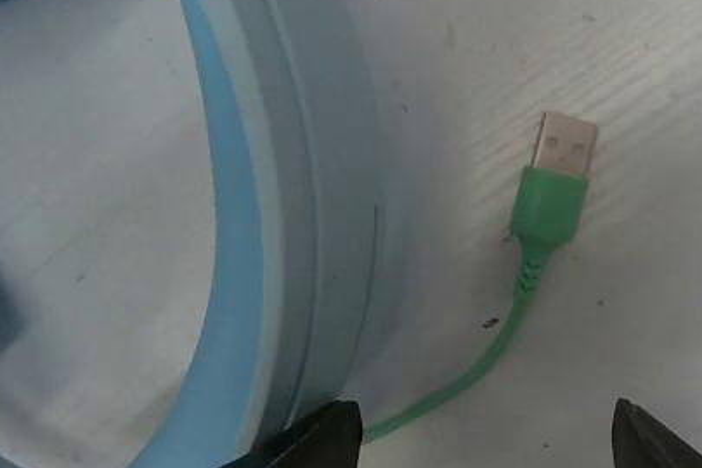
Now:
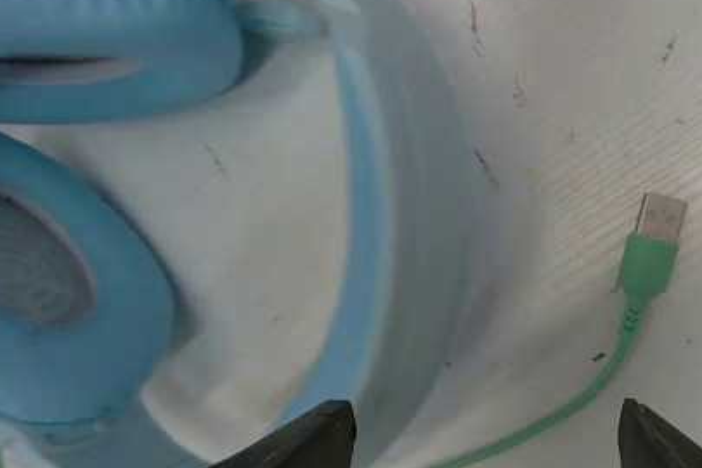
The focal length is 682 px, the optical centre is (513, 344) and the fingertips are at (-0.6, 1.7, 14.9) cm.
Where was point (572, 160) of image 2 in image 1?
[452, 69]
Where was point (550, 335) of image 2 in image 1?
[428, 296]
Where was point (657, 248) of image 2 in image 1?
[561, 186]
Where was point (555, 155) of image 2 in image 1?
[429, 62]
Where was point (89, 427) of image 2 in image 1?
out of view
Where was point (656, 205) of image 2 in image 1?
[558, 129]
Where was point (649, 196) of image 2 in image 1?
[549, 117]
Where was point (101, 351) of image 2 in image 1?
out of view
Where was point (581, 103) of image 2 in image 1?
out of view
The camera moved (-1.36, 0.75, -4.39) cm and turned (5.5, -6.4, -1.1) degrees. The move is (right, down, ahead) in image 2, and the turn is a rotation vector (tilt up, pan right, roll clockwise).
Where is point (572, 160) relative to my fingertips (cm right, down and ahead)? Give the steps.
Same point in image 1: (452, 69)
Lens distortion: small
With the camera's turn undone = (452, 69) rotated by (-5.5, 6.4, 1.1) degrees = (534, 143)
Disparity in x = 534 - 572 = -38 px
Pixels from centre = 534 - 513 = 21 px
Depth = (focal length × move right - pixels from centre × move ahead) / disparity = (682 × (-1.36) - 21 × (-4.39)) / (-38) = (-927.52 - (-92.19)) / (-38) = -835.33 / (-38) = 22.0 cm
Right of the camera = (x - centre x) × depth / focal length = (572 - 513) × 22.0 / 682 = 1.9 cm
Down from the camera = (y - centre y) × depth / focal length = (160 - 344) × 22.0 / 682 = -5.9 cm
From the fingertips = (right, down, depth) - fingertips = (1.9, -5.9, 22.0) - (-0.6, 1.7, 14.9) = (2.5, -7.6, 7.1) cm
Would closing now pinch that exact spot? no
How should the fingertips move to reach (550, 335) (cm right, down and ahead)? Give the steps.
Same point in image 1: (428, 296)
Lens distortion: small
With the camera's turn undone = (428, 296) rotated by (-5.5, 6.4, 1.1) degrees = (505, 361)
Disparity in x = 505 - 550 = -45 px
Pixels from centre = 505 - 513 = -8 px
Depth = (focal length × move right - pixels from centre × move ahead) / disparity = (682 × (-1.36) - (-8) × (-4.39)) / (-45) = (-927.52 - 35.12) / (-45) = -962.64 / (-45) = 21.4 cm
Right of the camera = (x - centre x) × depth / focal length = (550 - 513) × 21.4 / 682 = 1.2 cm
Down from the camera = (y - centre y) × depth / focal length = (335 - 344) × 21.4 / 682 = -0.3 cm
From the fingertips = (right, down, depth) - fingertips = (1.2, -0.3, 21.4) - (-0.6, 1.7, 14.9) = (1.8, -2.0, 6.5) cm
Would closing now pinch that exact spot? no
